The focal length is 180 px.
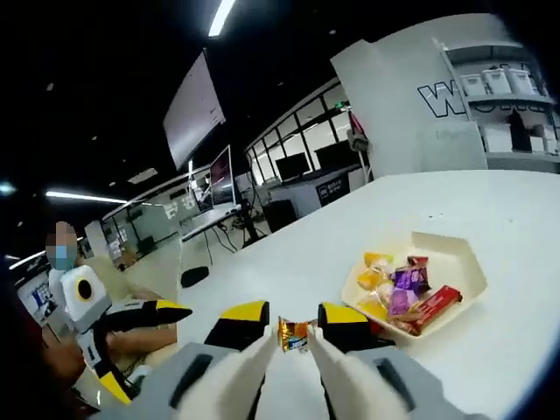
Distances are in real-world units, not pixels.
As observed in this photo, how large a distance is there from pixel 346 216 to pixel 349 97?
255.5cm

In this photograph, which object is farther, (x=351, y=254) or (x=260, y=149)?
(x=260, y=149)

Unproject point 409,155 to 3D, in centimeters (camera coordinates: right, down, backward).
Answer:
(160.6, -88.4, -203.1)

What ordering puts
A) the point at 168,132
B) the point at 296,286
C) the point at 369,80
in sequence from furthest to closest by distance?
1. the point at 369,80
2. the point at 168,132
3. the point at 296,286

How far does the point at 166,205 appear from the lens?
490.3cm

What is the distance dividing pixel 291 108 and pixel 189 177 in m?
3.849

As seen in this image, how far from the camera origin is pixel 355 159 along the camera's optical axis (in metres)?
2.797

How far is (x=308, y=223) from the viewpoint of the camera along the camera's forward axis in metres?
0.656

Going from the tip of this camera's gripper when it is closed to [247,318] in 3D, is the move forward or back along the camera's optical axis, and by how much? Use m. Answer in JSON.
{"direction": "back", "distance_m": 0.047}

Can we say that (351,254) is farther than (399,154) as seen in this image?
No

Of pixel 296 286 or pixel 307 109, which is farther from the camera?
pixel 307 109

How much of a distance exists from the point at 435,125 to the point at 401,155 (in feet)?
2.279

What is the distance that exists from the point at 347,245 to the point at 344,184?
215.5 centimetres

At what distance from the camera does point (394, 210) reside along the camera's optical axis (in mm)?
501

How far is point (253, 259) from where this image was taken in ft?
1.684

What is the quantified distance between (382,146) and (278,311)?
263.6 centimetres

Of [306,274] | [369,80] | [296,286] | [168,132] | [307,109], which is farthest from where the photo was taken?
[307,109]

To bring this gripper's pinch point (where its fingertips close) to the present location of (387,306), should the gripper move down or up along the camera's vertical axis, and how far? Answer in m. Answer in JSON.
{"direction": "down", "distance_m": 0.049}

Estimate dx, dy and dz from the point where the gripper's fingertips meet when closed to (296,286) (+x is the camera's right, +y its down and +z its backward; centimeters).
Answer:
(-0.1, 6.8, -20.1)

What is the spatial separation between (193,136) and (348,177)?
2.168 meters

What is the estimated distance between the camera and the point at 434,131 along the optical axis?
5.355 feet

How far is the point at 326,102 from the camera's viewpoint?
3.253 metres

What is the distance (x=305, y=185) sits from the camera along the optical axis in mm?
2295

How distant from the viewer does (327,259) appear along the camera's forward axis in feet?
1.259

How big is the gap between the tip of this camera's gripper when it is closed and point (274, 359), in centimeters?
13.6

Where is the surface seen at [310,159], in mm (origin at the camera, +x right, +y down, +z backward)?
(467, -1469, -4304)

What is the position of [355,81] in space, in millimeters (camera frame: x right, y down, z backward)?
(951, -2037, -2030)
